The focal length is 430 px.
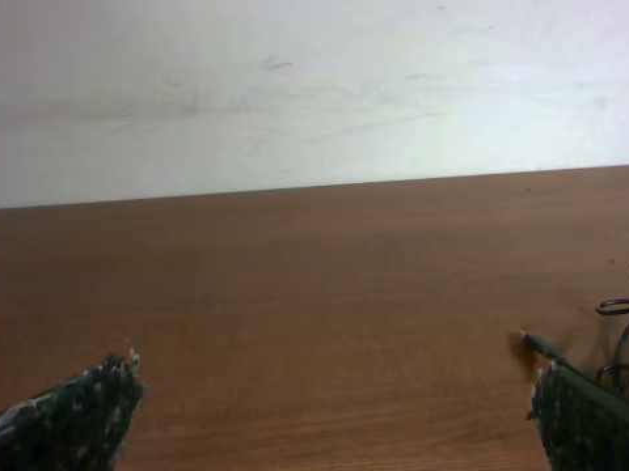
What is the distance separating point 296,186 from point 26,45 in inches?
14.86

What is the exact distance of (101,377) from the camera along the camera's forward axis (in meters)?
0.085

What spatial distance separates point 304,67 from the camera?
555 millimetres

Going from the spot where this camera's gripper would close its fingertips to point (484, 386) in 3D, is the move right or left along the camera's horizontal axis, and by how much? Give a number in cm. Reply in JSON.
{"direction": "right", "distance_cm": 11.6}

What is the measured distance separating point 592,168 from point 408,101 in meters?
0.309

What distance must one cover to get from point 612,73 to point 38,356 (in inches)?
29.04

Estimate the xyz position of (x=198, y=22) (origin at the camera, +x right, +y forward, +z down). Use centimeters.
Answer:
(-14.2, 53.1, -26.2)

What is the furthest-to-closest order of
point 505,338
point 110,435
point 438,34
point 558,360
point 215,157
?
point 215,157 > point 438,34 > point 505,338 > point 558,360 > point 110,435

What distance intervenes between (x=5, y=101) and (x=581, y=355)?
0.714 m

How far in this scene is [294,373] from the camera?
32.3cm

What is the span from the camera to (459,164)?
61.9cm

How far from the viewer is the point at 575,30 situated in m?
0.527

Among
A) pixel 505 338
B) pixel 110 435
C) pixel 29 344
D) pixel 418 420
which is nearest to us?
pixel 110 435

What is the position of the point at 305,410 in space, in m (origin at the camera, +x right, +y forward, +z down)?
(-0.005, 0.294, 0.121)

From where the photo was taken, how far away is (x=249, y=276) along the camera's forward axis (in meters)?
0.441

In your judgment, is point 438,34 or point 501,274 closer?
point 501,274

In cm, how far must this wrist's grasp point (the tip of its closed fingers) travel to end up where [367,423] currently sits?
20.8

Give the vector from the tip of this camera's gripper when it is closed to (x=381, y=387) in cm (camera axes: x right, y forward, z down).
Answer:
(4.3, 20.8, 7.6)

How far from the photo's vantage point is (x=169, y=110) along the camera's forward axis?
1.914ft

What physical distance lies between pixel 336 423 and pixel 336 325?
96 mm

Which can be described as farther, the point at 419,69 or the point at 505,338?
the point at 419,69

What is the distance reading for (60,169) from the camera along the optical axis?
2.051 feet

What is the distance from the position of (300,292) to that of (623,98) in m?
0.537

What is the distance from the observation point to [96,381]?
0.275 ft

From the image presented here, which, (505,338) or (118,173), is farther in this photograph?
(118,173)

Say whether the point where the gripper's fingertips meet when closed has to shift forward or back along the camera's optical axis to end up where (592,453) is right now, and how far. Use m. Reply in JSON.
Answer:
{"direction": "back", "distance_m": 0.020}

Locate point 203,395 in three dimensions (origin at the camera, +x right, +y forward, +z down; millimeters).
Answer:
(-80, 313, 116)
